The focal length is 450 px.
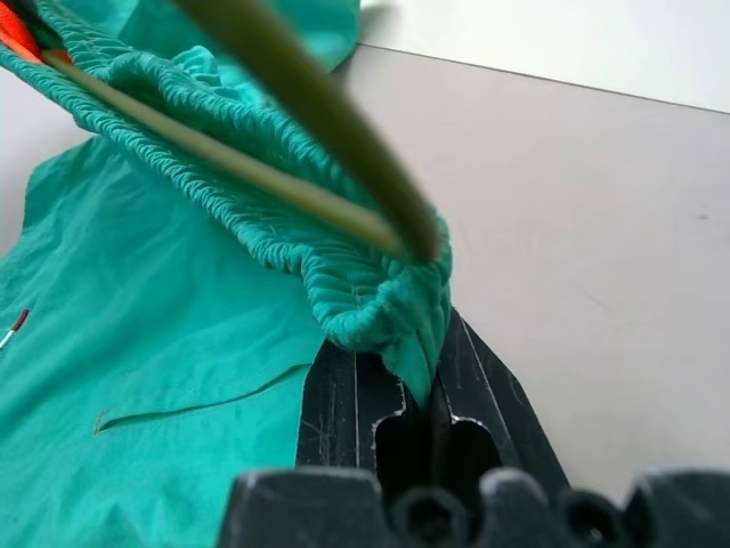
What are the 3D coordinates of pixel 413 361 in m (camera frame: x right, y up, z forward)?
(0.007, -0.012, 0.063)

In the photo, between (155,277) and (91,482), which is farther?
(155,277)

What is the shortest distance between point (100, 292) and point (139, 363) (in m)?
0.055

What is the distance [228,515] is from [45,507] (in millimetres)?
159

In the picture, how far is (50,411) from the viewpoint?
0.612 feet

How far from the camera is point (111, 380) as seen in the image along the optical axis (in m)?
0.189

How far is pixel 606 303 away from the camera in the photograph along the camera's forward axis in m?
0.157

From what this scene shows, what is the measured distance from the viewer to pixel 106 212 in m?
0.247

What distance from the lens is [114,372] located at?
19.1cm

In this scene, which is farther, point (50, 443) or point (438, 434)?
point (50, 443)

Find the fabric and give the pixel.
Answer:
(376,297)

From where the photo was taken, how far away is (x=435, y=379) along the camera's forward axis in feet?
0.212

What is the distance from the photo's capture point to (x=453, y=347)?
6.8cm

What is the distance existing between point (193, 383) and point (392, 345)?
129mm

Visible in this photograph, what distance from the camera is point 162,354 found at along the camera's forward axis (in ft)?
0.615

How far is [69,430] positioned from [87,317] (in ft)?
0.189

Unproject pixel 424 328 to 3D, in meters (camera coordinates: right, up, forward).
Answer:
(0.009, -0.008, 0.065)

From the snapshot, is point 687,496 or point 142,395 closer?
point 687,496
